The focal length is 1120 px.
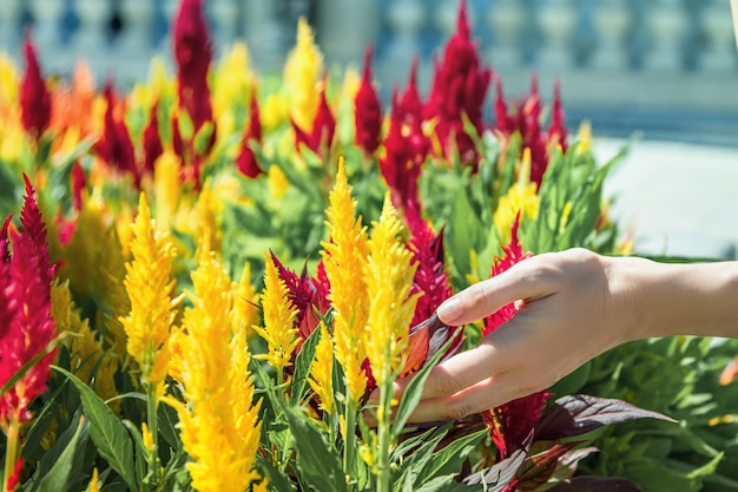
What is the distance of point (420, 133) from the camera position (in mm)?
2836

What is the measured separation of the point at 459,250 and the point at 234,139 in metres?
1.93

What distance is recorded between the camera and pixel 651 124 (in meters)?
9.58

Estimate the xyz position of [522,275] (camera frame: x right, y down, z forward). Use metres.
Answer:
(0.19, 0.04, 1.35)

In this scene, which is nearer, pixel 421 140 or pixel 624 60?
pixel 421 140

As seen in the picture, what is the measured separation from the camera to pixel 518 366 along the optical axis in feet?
4.45

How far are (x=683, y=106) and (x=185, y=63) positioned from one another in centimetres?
715

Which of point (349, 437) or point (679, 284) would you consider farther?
point (679, 284)

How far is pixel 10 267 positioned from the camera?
1124 mm

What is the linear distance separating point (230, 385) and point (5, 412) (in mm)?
221

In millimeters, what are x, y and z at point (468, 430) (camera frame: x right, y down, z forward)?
(131, 243, 1477)

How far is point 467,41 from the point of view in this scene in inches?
112

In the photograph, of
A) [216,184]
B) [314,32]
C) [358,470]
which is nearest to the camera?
[358,470]

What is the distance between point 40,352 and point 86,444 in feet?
1.01

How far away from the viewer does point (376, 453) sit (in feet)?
3.53

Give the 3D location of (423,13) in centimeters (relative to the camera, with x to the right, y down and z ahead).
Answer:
(47, -200, 964)

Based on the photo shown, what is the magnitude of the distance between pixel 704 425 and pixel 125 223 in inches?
52.4

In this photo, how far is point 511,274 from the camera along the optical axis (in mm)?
1348

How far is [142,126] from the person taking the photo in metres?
4.27

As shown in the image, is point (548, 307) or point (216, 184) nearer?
point (548, 307)

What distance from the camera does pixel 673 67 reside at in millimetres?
9625

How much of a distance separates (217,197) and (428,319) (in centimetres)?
182

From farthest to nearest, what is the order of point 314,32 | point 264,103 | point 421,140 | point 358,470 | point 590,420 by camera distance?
point 314,32
point 264,103
point 421,140
point 590,420
point 358,470
